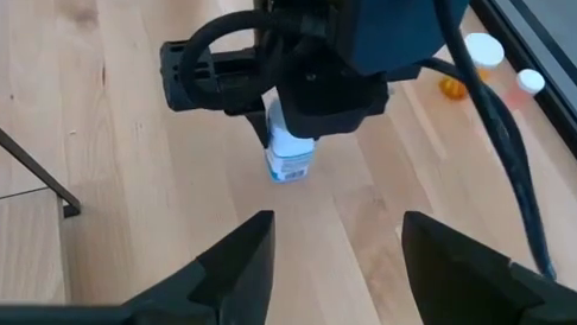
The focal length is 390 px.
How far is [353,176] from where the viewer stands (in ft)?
1.28

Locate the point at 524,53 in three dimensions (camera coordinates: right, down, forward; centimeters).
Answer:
(29.6, -13.7, 47.4)

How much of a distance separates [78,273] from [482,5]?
1.862 feet

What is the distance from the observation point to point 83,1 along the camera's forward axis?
46.5cm

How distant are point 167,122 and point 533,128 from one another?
0.41 m

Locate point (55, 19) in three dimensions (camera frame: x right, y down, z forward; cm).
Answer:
(-26.6, -16.3, 44.7)

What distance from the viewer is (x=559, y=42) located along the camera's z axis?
70.84 inches

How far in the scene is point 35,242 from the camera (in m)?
0.29

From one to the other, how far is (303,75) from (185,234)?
0.654 feet

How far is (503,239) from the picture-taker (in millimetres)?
374

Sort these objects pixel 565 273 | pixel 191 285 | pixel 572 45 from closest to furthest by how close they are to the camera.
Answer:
pixel 191 285 < pixel 565 273 < pixel 572 45

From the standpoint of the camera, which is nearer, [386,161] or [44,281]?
[44,281]

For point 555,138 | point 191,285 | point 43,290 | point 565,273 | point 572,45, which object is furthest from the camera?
point 572,45

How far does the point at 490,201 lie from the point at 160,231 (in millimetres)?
329

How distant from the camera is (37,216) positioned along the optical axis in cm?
29.6

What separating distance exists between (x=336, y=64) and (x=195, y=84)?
0.09 m

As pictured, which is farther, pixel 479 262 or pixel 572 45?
pixel 572 45

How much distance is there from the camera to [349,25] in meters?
0.15

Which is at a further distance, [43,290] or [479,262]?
[43,290]

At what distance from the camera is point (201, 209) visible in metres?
0.36

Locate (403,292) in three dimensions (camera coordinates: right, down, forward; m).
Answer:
(0.103, 0.117, 0.340)

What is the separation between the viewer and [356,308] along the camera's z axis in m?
0.33

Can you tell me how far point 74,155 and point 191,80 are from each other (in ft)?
0.67
